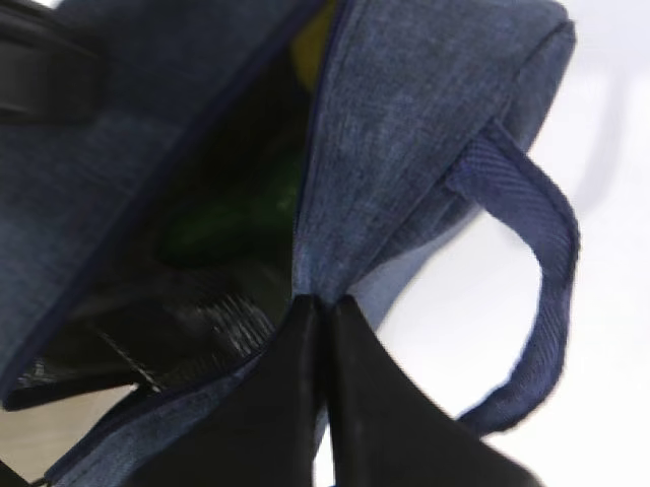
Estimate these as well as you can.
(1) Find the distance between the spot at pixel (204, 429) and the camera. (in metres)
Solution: 0.069 metres.
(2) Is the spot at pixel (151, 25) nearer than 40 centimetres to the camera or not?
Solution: Yep.
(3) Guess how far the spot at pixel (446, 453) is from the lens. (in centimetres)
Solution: 6.2 centimetres.
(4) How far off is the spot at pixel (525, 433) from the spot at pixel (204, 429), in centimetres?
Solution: 28.3 centimetres.
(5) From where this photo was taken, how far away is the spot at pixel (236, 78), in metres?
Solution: 0.167 metres.
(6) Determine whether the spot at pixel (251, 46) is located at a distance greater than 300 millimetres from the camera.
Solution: Nope.
